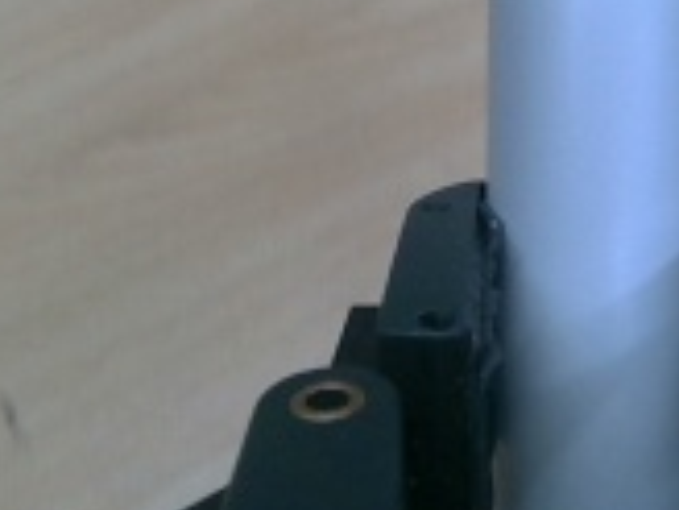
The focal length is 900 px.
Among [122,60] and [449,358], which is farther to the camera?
[122,60]

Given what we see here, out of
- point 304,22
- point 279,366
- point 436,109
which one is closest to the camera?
point 279,366

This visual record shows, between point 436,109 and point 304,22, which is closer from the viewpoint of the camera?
point 436,109

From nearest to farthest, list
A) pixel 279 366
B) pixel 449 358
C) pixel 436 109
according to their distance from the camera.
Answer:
pixel 449 358 < pixel 279 366 < pixel 436 109

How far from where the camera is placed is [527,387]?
3.51 inches

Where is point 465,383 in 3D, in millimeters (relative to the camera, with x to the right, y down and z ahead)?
(11, 11, 74)

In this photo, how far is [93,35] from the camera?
317mm

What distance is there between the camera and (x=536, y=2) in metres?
0.09

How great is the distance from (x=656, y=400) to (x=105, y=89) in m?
0.25

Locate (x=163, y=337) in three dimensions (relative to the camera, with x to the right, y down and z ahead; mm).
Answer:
(-48, 23, 269)

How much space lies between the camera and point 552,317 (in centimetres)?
8.7

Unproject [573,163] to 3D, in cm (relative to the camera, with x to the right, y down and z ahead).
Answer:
(2.3, -0.9, 8.6)

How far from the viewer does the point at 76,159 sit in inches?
11.71

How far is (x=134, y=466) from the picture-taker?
25.5 cm

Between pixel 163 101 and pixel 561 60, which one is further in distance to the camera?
pixel 163 101

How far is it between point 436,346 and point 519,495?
2.7cm

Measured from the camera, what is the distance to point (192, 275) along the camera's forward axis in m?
0.28

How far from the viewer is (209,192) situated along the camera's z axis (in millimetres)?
285

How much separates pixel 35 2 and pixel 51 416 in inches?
5.76

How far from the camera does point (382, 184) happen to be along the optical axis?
0.28 metres

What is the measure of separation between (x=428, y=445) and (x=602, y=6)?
0.150 feet

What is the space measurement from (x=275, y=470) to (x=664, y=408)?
0.04 metres

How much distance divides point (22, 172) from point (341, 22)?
0.11 m
